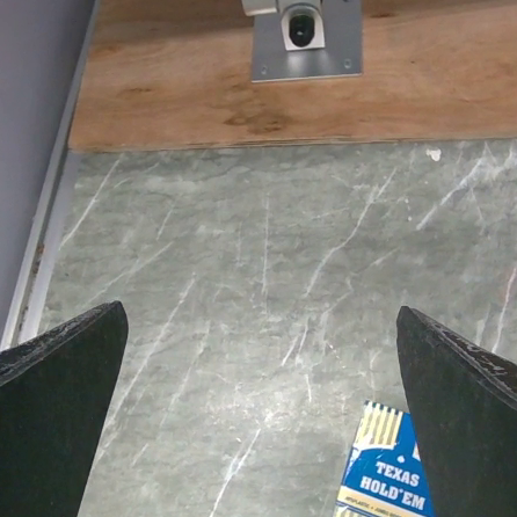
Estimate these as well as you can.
* **fingertip distance (the wooden board near (466, 78)):** 36.2 centimeters
